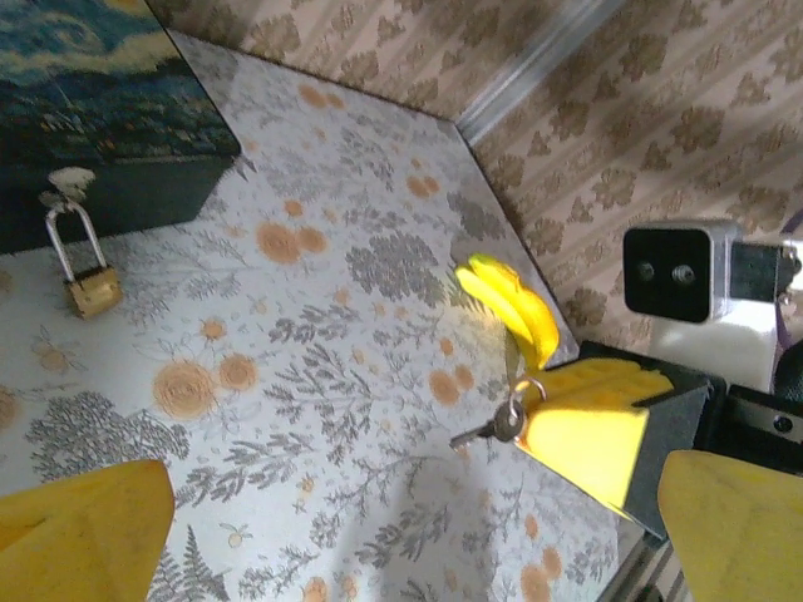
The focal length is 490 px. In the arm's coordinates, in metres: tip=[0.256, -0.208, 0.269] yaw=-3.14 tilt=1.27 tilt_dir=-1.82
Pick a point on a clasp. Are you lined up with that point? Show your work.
Clasp: pixel (65, 183)
Spot straight below the gripper: below the picture
Gap right in the picture ~ -0.112 m
Gap up in the picture ~ 0.195 m
Picture right, in the arm's axes = (cos(yaw), sin(yaw)) = (cos(-3.14), sin(-3.14)) = (-1.000, -0.002)
Picture up, in the arm's axes = (-sin(yaw), cos(yaw)) = (0.002, -1.000)
Move = gap right * picture right + gap up * picture up = -0.112 * (-1.000, -0.002) + 0.195 * (0.002, -1.000) = (0.112, -0.195) m
New position = tip + move = (0.256, -0.208) + (0.112, -0.195) = (0.368, -0.403) m
Distance to move = sqrt(0.112**2 + (-0.195)**2) = 0.225 m
Lined up (within 0.02 m)? 0.225 >= 0.02, so no
